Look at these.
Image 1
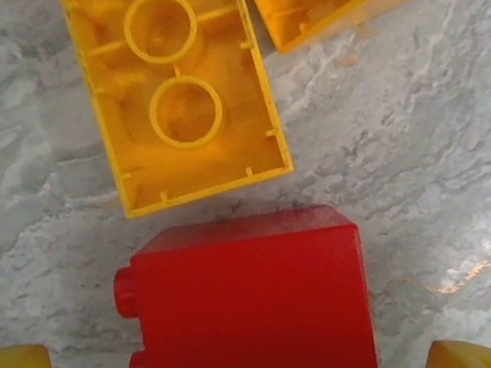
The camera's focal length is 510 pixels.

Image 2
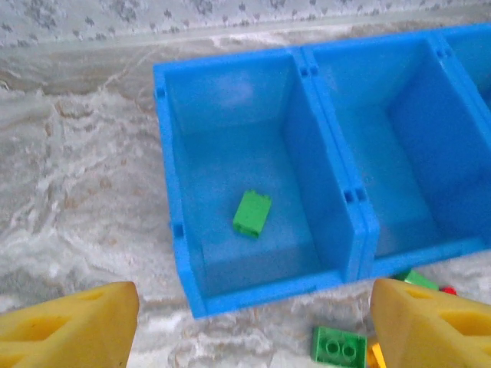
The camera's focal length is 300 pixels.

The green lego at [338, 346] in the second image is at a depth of 28.8 cm.
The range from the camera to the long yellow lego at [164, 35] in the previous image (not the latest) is 9.9 cm.
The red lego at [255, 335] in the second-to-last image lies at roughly 8.8 cm from the camera.
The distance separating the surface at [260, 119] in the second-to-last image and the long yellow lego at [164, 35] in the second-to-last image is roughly 2.6 cm.
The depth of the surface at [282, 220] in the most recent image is 35.3 cm.
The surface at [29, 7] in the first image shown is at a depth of 11.3 cm.
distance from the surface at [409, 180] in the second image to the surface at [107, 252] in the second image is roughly 37.3 cm
